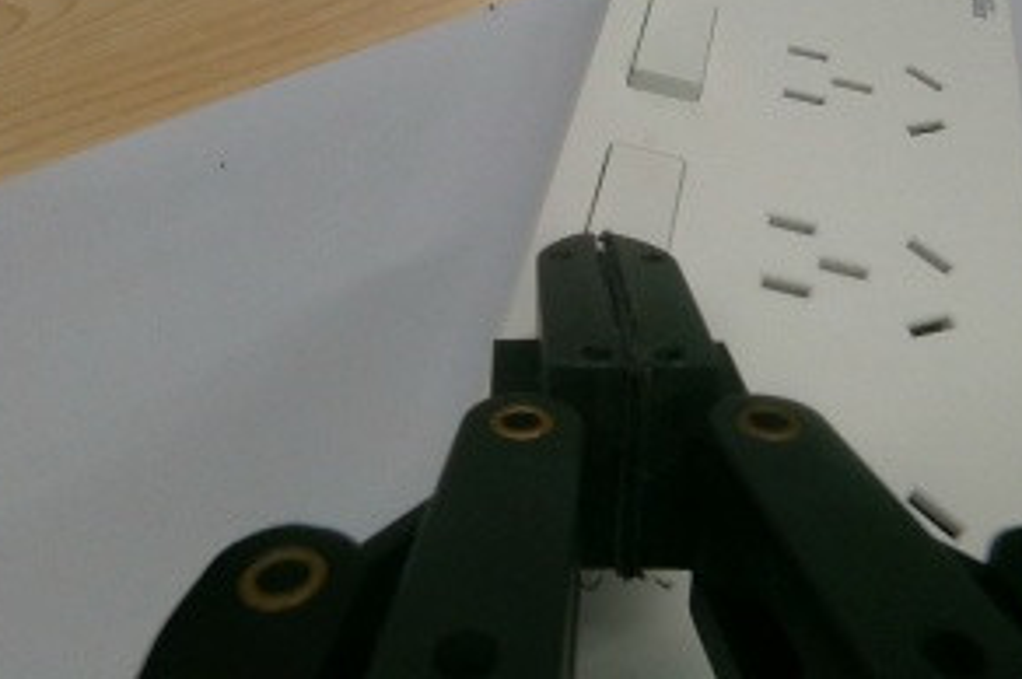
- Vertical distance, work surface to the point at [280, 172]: 0 cm.
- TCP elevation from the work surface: 3 cm.
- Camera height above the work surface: 13 cm.
